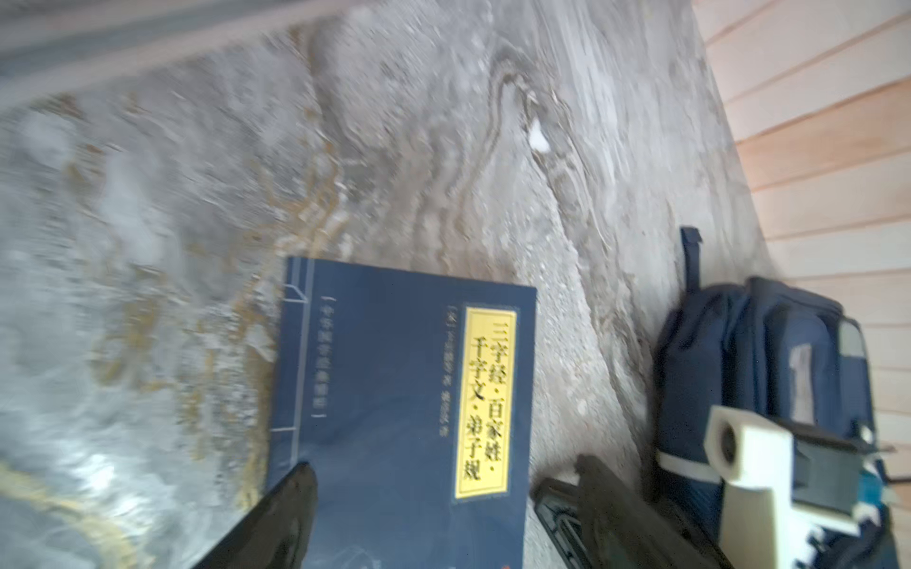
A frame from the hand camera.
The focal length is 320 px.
How long is a straight line from the fingertips to the blue book? Use centimetres.
roughly 6.6 centimeters
The backpack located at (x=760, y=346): left or right of the hand?
right
What's the approach-axis offset to the backpack from the fingertips? Use centimetres.
roughly 13.6 centimeters
